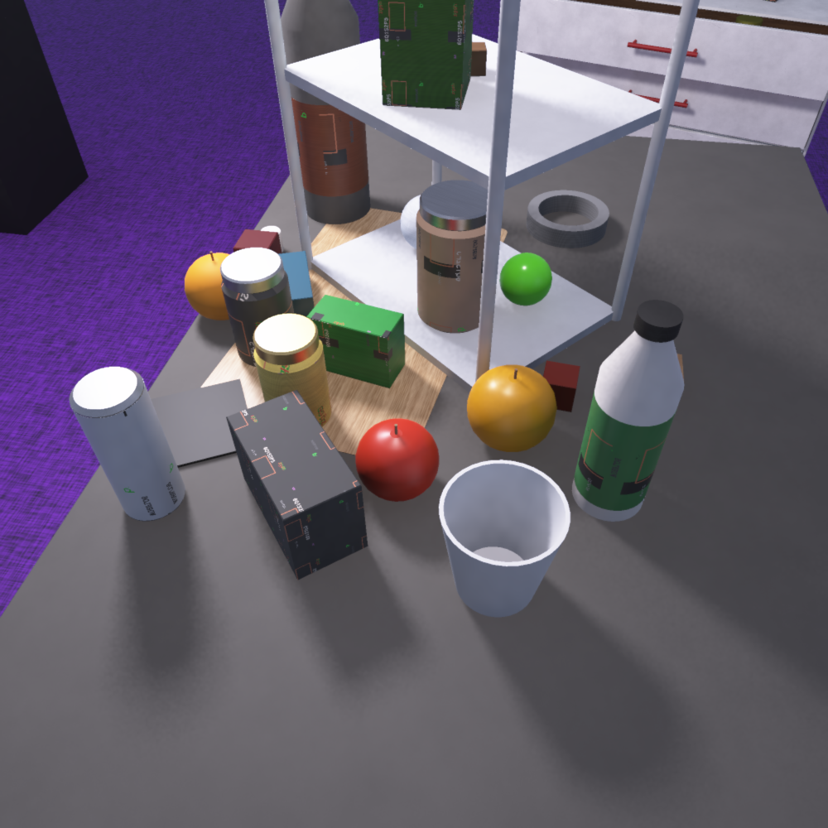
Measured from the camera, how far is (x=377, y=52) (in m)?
0.715

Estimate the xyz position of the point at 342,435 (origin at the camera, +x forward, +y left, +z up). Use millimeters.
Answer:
(662, 67, -20)

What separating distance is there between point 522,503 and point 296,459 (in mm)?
175

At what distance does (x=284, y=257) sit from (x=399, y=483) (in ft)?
1.189

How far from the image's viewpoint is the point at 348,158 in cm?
86.7

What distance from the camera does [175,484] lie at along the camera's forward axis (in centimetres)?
59.0

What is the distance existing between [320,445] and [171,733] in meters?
0.223

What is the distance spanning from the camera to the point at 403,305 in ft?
2.566

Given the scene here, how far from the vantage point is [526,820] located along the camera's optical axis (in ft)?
1.427

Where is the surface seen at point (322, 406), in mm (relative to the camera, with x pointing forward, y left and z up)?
(647, 84, 6)

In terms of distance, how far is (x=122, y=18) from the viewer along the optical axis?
3.858 meters

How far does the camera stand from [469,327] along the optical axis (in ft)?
2.418

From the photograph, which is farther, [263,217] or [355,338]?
[263,217]

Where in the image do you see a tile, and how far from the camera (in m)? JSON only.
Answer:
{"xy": [200, 421], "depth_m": 0.673}

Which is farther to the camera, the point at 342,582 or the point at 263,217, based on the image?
the point at 263,217

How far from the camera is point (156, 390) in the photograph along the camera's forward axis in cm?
70.9

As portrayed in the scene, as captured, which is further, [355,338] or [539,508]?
[355,338]

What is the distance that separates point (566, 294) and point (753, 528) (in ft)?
1.083

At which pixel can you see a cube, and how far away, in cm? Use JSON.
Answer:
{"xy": [562, 382], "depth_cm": 66.1}
